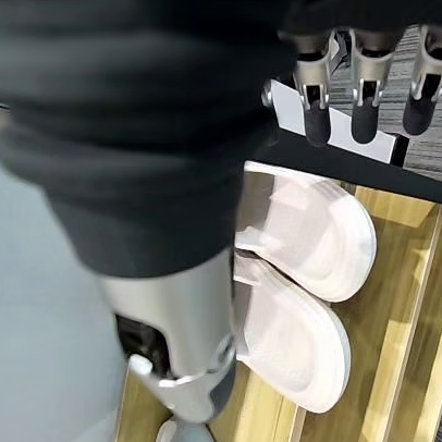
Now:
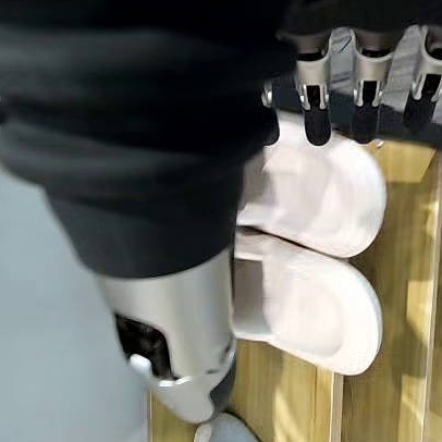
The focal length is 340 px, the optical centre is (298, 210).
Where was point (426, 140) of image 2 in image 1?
[426, 195]
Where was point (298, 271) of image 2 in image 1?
[282, 303]
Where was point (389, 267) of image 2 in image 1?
[373, 301]
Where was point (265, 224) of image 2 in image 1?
[260, 252]
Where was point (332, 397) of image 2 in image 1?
[293, 425]
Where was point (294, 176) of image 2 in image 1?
[295, 212]
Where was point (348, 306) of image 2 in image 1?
[322, 348]
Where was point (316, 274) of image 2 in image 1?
[298, 309]
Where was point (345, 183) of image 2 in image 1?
[340, 232]
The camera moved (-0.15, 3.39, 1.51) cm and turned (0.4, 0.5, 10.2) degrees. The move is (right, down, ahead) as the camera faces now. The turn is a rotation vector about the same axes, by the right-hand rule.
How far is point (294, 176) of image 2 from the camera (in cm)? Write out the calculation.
Match in image 1: (295, 212)
Lens distortion: small
With the camera's turn undone = (295, 212) rotated by (-0.4, -0.5, -10.2) degrees = (293, 215)
Disparity in y = 215 - 176 = 39 px
Pixels from centre = 215 - 210 = 5 px
Depth = (focal length * move down - pixels from centre * move ahead) / disparity = (340 * 3.39 - 5 * 1.51) / 39 = (1152.6 - 7.55) / 39 = 1145.05 / 39 = 29.4 cm
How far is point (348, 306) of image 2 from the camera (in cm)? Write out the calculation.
Match in image 1: (322, 348)
Lens distortion: small
With the camera's turn undone = (322, 348) rotated by (-0.4, -0.5, -10.2) degrees = (343, 344)
Disparity in y = 344 - 306 = 38 px
Pixels from centre = 344 - 210 = 134 px
Depth = (focal length * move down - pixels from centre * move ahead) / disparity = (340 * 3.39 - 134 * 1.51) / 38 = (1152.6 - 202.34) / 38 = 950.26 / 38 = 25.0 cm
